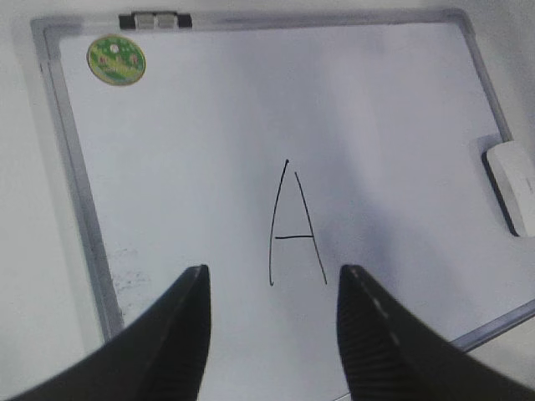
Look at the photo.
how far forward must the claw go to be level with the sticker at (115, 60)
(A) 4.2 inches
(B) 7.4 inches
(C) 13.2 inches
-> (C) 13.2 inches
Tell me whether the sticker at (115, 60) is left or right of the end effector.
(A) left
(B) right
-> (A) left
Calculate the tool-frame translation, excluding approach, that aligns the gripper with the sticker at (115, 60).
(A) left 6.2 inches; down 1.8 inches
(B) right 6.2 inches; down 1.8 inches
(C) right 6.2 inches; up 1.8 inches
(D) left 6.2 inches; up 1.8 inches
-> (D) left 6.2 inches; up 1.8 inches
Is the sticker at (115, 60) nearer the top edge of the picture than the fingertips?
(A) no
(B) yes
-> (B) yes
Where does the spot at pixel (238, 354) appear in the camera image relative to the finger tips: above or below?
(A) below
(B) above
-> (A) below
